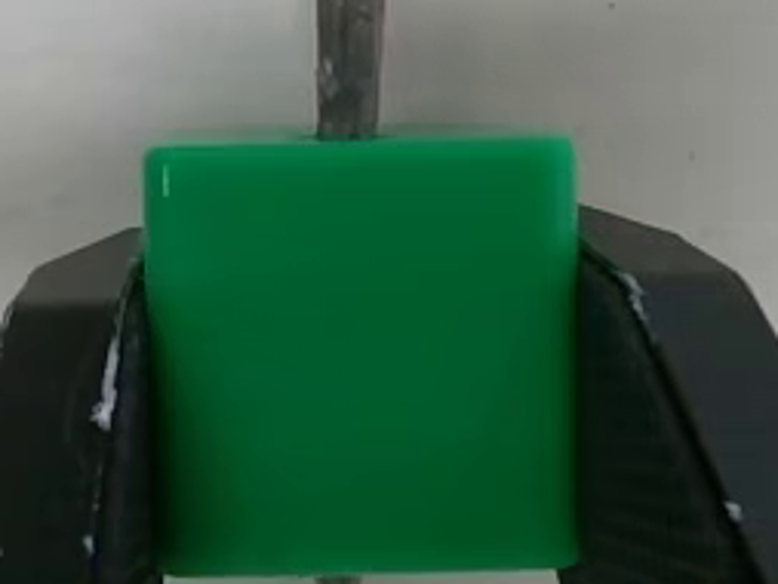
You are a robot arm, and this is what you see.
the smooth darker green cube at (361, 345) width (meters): 0.027
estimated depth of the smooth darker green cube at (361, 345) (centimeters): 8.0
